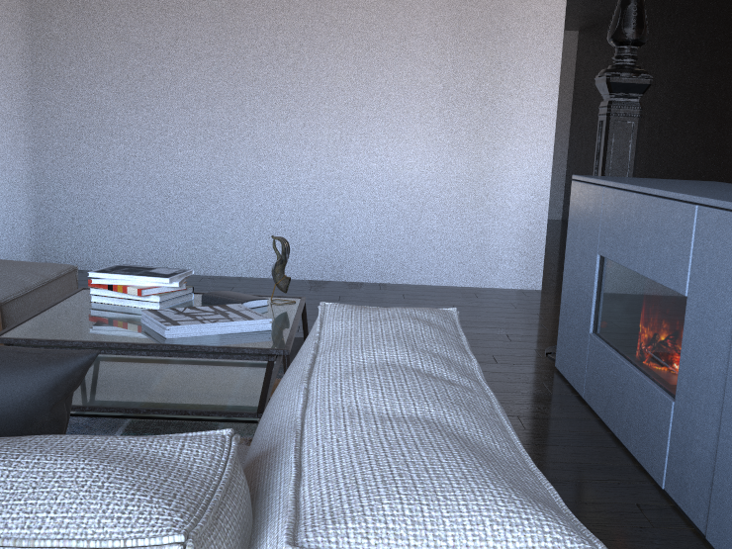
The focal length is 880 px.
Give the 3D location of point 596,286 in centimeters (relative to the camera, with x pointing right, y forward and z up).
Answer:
(86, 325, -4)

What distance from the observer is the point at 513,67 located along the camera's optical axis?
5681mm

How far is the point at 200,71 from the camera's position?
223 inches

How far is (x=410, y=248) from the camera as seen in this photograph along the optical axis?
585cm

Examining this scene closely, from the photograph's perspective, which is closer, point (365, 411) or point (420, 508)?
point (420, 508)

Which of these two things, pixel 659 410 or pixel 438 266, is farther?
pixel 438 266

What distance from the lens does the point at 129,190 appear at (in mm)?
5772

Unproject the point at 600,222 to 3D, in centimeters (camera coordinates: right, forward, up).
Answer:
(86, 321, 19)

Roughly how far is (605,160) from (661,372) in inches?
59.4

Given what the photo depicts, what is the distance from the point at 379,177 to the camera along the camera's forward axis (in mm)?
5777

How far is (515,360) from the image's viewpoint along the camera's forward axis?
393 cm

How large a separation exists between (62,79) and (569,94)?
24.6ft

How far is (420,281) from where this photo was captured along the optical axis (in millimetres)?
5886

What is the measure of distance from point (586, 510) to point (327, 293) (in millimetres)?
3240

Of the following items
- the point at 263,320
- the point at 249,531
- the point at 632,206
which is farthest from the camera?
the point at 632,206

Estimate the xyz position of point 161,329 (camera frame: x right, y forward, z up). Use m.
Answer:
(-0.54, 2.33, -0.15)

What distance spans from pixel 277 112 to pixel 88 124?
121 centimetres

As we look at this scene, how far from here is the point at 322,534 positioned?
662 millimetres

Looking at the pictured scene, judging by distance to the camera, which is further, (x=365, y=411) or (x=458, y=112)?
(x=458, y=112)

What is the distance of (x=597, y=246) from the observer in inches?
127

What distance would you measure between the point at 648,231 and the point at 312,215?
336 cm

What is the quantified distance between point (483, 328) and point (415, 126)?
172 centimetres

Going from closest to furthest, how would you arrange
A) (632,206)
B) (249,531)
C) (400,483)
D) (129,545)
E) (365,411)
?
(129,545) < (400,483) < (249,531) < (365,411) < (632,206)
